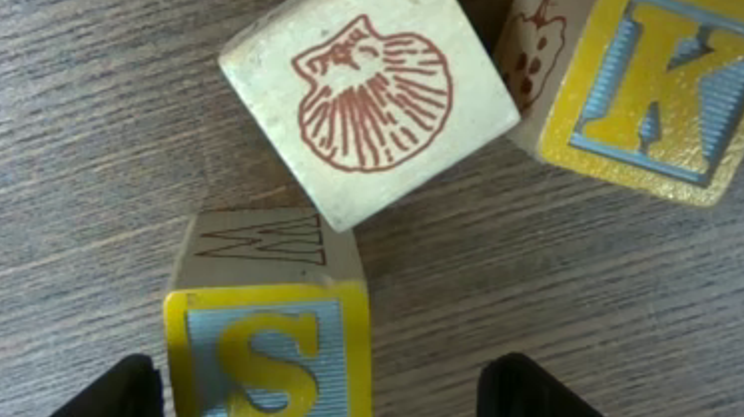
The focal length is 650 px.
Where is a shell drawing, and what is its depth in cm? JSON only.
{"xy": [377, 76], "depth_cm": 8.4}
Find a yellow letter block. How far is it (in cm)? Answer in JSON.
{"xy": [643, 50], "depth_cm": 8.5}
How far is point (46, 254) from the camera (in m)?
0.120
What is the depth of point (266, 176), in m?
0.119
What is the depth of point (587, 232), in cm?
12.6
